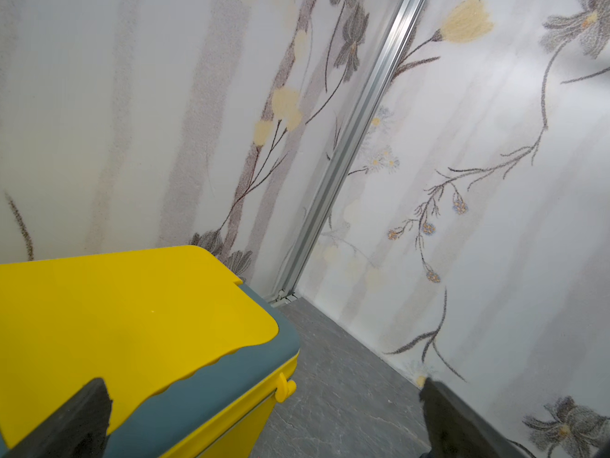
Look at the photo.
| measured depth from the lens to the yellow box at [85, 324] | 15.4 centimeters |
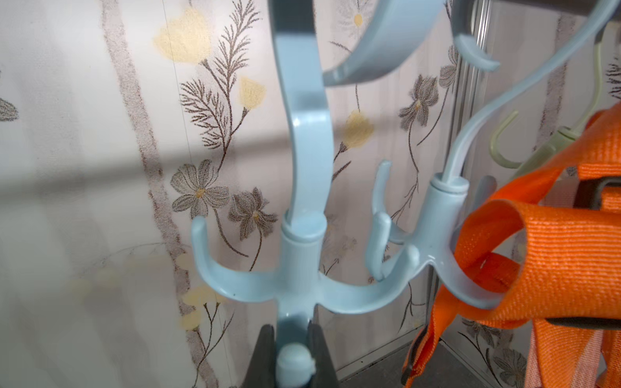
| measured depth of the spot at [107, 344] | 43.1 centimeters |
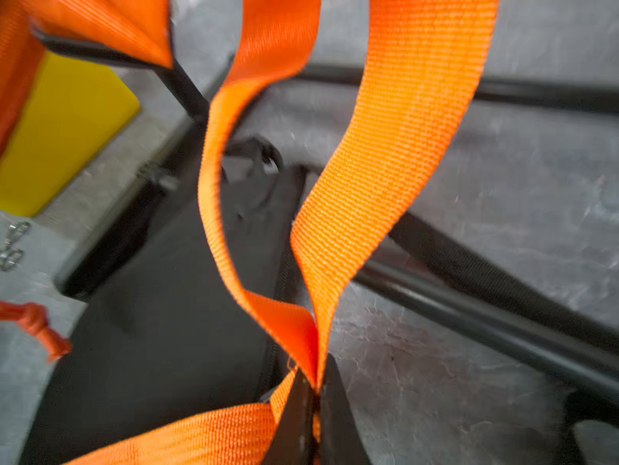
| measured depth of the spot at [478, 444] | 13.0 centimeters |
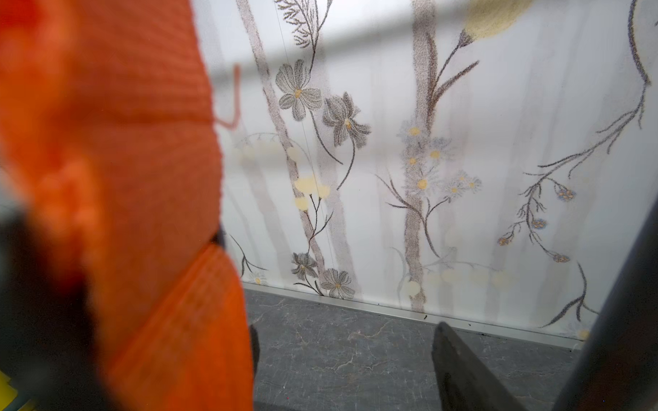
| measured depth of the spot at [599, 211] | 36.5 centimeters |
